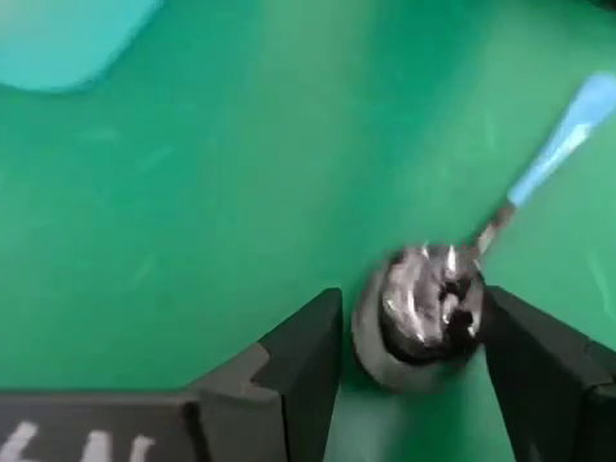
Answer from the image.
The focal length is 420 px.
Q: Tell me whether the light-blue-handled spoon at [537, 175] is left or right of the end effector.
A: right
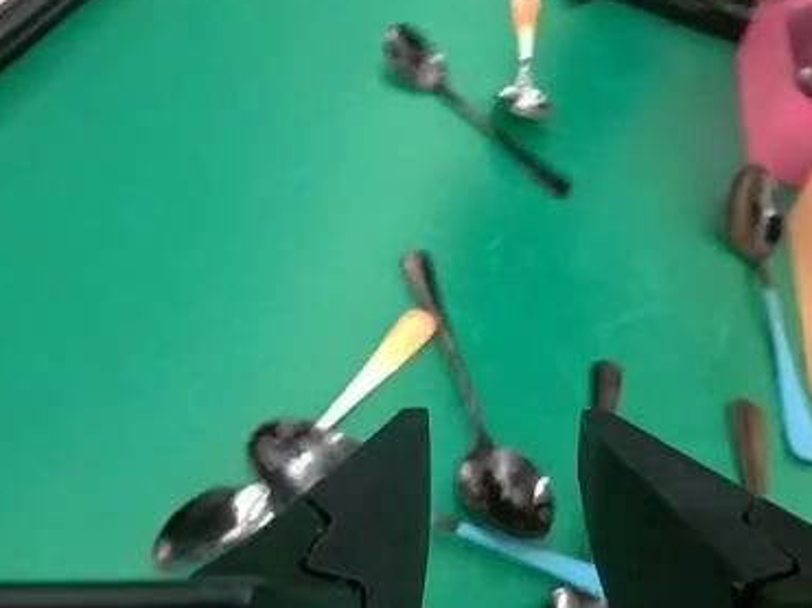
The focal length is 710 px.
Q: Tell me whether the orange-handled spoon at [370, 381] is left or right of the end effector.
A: left
